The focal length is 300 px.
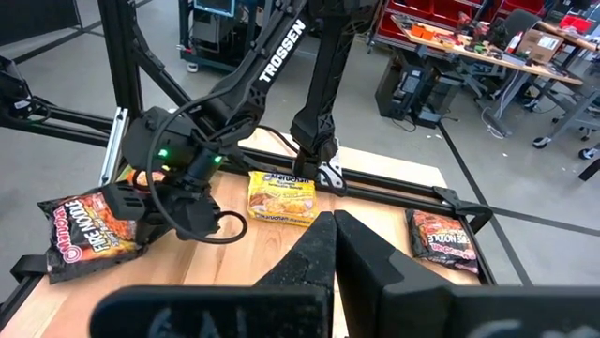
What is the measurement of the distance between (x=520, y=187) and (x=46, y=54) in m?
3.966

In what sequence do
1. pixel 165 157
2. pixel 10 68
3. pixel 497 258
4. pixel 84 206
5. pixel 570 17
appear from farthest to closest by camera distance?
pixel 570 17
pixel 497 258
pixel 10 68
pixel 84 206
pixel 165 157

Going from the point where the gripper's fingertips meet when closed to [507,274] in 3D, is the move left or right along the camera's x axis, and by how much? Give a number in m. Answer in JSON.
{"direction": "right", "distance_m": 1.210}

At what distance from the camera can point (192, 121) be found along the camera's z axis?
39.4 cm

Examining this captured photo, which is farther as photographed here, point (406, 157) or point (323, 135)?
point (406, 157)

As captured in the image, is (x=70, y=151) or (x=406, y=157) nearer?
(x=70, y=151)

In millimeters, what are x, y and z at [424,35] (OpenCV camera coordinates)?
(1102, -1217, 2709)

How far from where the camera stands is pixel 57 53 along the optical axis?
237.6 cm

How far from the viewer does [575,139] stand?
3529 mm

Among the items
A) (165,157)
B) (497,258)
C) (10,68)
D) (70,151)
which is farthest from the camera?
(497,258)

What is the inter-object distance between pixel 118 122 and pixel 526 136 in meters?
3.954

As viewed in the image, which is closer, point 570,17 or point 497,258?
point 497,258

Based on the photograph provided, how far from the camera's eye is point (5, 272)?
1158mm

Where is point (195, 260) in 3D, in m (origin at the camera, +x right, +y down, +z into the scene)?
(-0.171, 0.144, 0.485)

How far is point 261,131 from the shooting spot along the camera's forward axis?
778 millimetres

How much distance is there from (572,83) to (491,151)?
0.970 metres

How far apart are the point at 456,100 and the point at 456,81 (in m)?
1.015

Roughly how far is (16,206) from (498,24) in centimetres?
401.5

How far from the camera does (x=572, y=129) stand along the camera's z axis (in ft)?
12.160

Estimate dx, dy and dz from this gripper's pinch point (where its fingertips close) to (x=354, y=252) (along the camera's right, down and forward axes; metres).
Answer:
(0.003, 0.002, -0.035)

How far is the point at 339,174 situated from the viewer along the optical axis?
0.677 metres

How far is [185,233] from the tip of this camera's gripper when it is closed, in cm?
33.9

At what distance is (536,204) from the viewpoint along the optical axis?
94.43 inches

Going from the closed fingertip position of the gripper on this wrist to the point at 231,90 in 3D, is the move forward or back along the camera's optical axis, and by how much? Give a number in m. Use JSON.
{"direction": "forward", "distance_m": 0.289}

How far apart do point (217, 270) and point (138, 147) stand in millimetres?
231

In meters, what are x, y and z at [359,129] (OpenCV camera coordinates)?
(0.501, -0.360, 2.634)

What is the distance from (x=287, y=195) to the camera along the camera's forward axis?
0.596m
